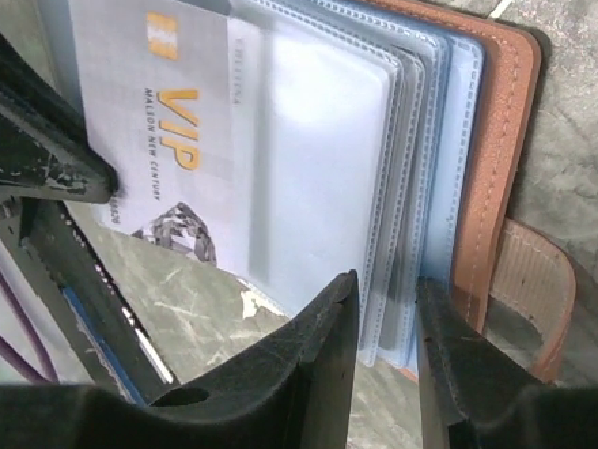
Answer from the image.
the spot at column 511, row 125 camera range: 0.113 meters.
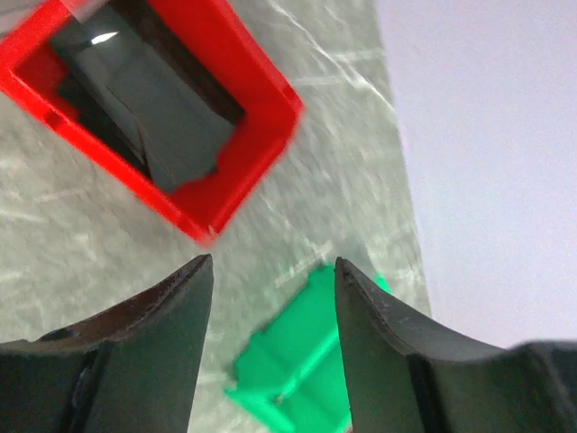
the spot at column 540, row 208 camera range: 0.377 meters.
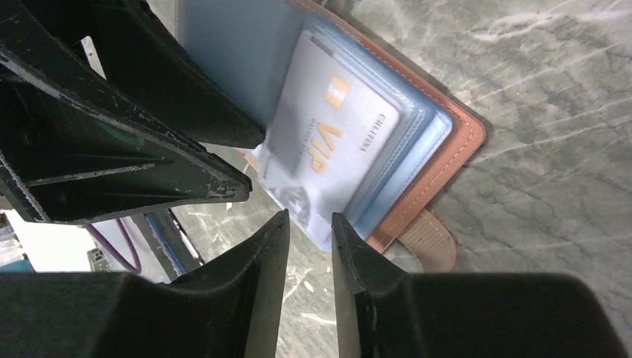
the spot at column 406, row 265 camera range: 0.150 meters.
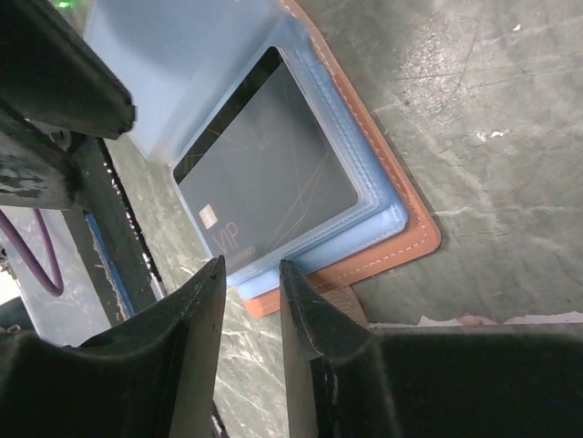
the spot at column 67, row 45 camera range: 0.098 meters.
